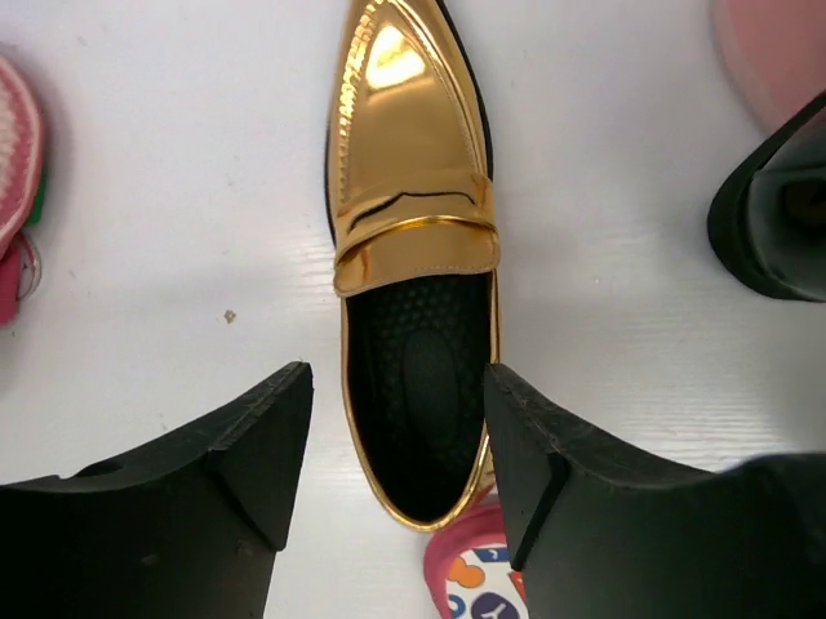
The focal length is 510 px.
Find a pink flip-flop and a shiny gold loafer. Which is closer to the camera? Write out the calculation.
Pink flip-flop: at (471, 579), depth ≈ 27.8 cm
Shiny gold loafer: at (408, 141), depth ≈ 23.7 cm
Depths: 23.7 < 27.8
Answer: shiny gold loafer
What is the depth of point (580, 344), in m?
0.289
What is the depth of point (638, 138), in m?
0.271
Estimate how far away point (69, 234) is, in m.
0.346
